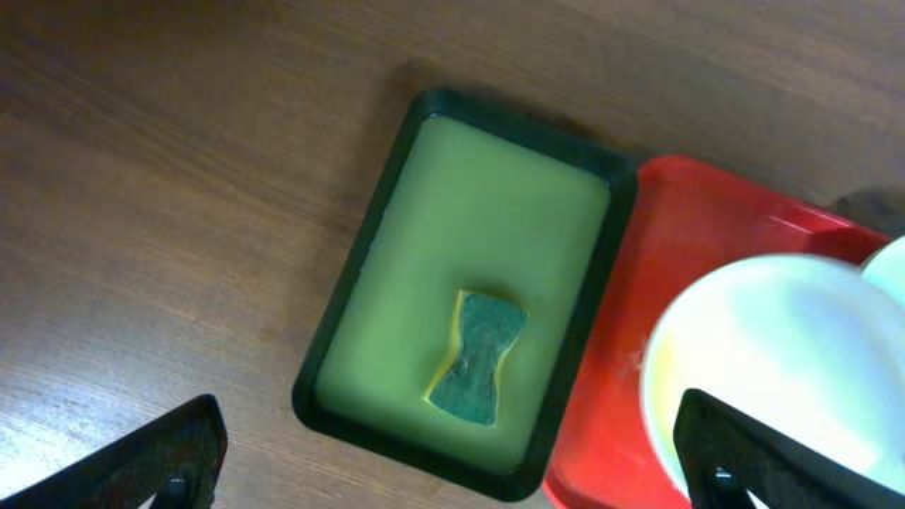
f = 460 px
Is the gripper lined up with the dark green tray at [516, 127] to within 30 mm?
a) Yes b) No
b
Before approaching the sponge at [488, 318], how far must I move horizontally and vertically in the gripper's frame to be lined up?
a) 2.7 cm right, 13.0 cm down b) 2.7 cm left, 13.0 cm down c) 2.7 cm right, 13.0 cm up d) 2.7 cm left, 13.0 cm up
a
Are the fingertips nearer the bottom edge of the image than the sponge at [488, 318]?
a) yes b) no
a
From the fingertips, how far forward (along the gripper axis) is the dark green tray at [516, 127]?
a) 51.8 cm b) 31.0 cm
b
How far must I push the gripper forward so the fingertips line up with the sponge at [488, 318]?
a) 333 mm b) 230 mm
b
